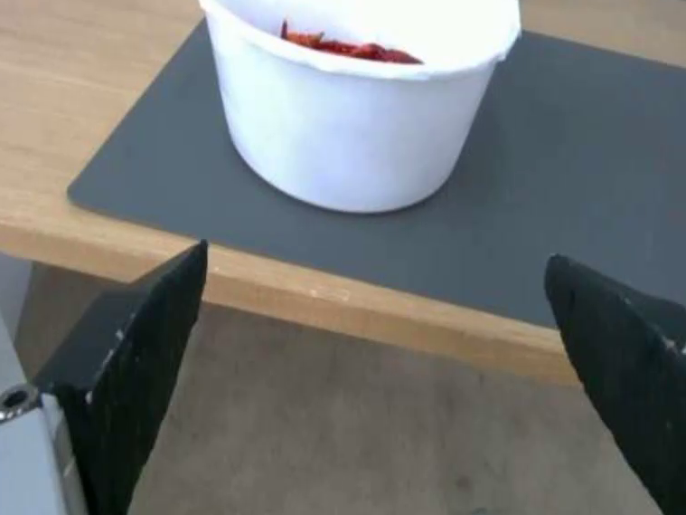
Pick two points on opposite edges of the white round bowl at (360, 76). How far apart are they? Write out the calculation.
Real size ≈ 18.2 cm
Endpoints: (218, 76), (490, 76)
Size in the image = 490 − 218 = 272 px
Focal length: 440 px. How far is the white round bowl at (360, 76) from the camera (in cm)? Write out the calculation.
Distance = focal length × real size / size in the image = 440 × 18.2 / 272 = 29.4 cm
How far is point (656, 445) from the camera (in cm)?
8.9
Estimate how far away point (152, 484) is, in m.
1.032
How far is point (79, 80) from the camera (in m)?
0.370
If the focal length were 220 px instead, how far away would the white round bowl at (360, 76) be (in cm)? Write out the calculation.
Distance = focal length × real size / size in the image = 220 × 18.2 / 272 = 14.7 cm
